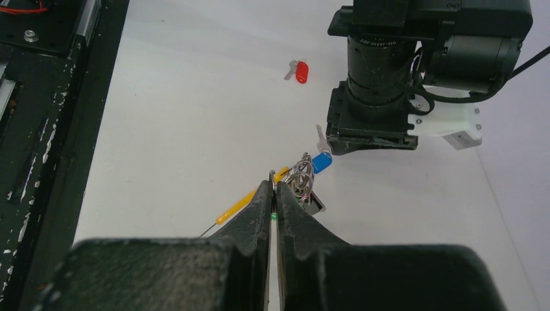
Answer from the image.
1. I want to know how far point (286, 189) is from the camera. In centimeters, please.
12.8
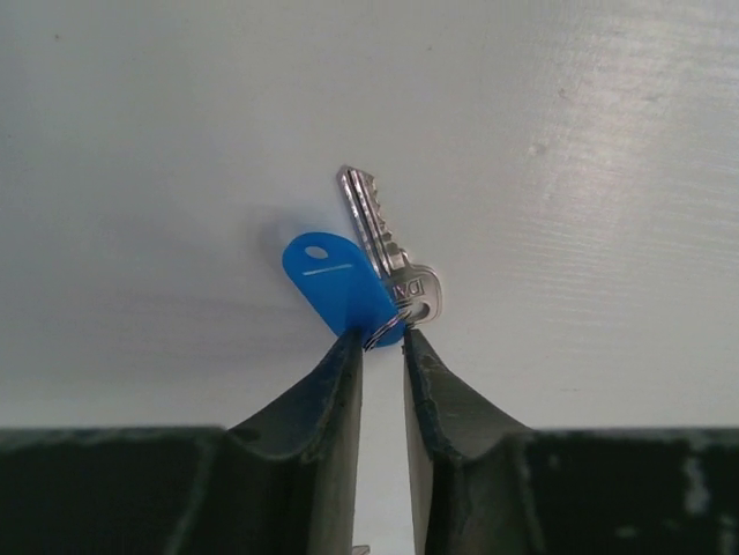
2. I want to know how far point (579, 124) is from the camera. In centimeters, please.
12.2
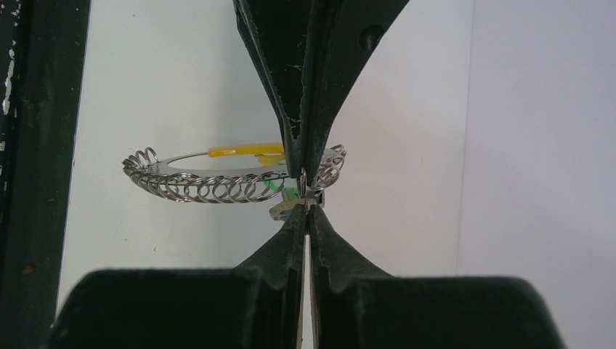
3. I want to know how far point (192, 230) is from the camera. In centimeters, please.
31.6
